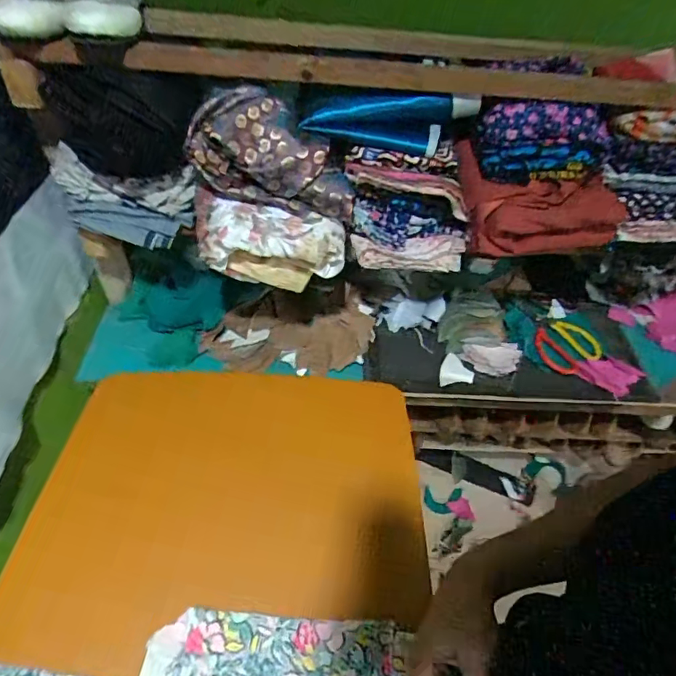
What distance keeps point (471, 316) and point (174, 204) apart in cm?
57.1

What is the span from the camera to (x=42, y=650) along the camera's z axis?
65.7 centimetres

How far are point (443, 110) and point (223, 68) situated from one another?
29.4 cm

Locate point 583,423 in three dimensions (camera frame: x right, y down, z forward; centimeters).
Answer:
(53.7, 18.7, 107.7)

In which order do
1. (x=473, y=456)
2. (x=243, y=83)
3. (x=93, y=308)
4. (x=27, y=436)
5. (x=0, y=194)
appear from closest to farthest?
(x=243, y=83)
(x=0, y=194)
(x=27, y=436)
(x=93, y=308)
(x=473, y=456)

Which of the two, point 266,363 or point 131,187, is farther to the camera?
point 266,363

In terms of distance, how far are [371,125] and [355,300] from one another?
394 mm

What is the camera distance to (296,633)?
50.4 cm

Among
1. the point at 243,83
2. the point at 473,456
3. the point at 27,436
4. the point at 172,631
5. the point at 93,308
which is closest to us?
the point at 172,631

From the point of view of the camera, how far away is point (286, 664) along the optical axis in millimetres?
493

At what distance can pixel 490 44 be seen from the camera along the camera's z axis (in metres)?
0.754

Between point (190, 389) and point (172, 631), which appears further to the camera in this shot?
point (190, 389)

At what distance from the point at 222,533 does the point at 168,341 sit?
0.368 metres

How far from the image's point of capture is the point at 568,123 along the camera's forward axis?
0.656 metres

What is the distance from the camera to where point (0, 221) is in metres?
0.705

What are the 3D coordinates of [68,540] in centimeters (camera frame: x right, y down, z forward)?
(-38.1, 28.7, 69.7)

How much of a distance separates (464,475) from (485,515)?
126mm

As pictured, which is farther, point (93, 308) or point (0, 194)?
point (93, 308)

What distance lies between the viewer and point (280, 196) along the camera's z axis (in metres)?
0.675

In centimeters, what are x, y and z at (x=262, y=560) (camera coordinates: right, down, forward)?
(-11.6, 34.1, 75.5)

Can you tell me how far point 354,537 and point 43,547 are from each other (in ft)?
1.453

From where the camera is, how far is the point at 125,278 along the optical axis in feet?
3.233

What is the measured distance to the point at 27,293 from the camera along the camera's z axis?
2.689 feet
